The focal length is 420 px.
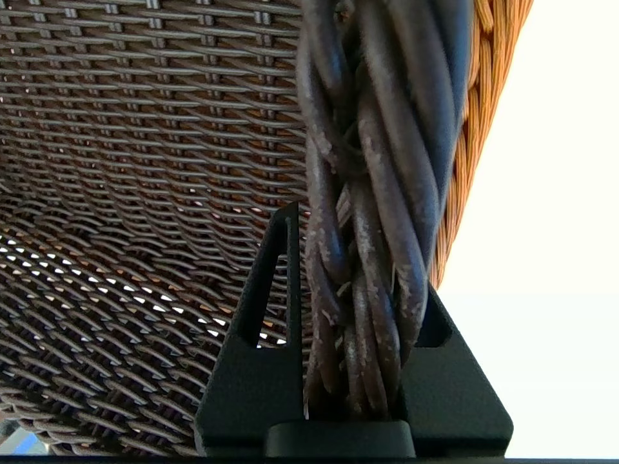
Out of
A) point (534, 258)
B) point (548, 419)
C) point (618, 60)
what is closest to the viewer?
point (618, 60)

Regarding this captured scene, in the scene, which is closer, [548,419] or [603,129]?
[603,129]

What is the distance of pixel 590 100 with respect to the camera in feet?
0.743

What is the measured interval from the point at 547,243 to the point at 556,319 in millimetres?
55

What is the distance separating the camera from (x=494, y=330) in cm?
29.8

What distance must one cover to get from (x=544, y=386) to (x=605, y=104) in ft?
0.638

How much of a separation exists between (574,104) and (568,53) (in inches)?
1.06

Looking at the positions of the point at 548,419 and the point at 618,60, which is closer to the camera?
the point at 618,60

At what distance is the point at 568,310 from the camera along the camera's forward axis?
276 mm

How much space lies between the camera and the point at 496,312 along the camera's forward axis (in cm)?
29.2

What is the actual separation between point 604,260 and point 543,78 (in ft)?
0.379

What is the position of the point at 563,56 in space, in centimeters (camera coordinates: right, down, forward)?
(13.2, -9.1, 22.2)

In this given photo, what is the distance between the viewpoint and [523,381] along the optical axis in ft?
1.006

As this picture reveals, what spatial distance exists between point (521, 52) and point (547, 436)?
27.3 centimetres

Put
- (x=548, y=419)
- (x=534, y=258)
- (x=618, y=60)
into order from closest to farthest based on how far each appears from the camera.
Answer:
1. (x=618, y=60)
2. (x=534, y=258)
3. (x=548, y=419)

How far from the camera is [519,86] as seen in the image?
0.767 ft

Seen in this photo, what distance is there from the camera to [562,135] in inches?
9.32

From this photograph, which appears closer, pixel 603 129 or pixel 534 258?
pixel 603 129

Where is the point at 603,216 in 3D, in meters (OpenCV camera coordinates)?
(0.169, -0.009, 0.247)

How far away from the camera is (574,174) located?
24.3 centimetres

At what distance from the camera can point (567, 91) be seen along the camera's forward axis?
0.748 ft

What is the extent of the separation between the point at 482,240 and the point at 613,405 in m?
0.149

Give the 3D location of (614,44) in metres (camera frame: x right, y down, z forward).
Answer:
(0.151, -0.093, 0.214)
